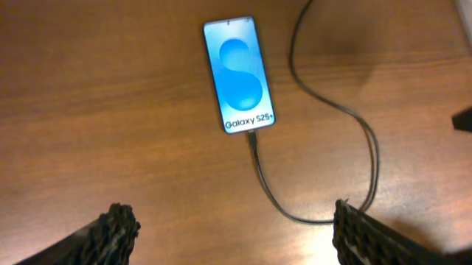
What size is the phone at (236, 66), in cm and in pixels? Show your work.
True span ≈ 16.4 cm
Opposite edges: (227, 19), (250, 129)
Span in the image = √((250 − 227)² + (129 − 19)²) = 112 px
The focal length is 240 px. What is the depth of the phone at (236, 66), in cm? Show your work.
Distance from the camera = focal length × true span ÷ span in the image = 240 × 16.4 ÷ 112 = 35.1 cm
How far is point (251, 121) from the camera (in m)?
0.344
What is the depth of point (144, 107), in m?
0.330
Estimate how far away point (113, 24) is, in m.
0.331
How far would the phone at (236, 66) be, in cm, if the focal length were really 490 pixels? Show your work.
Distance from the camera = focal length × true span ÷ span in the image = 490 × 16.4 ÷ 112 = 71.7 cm
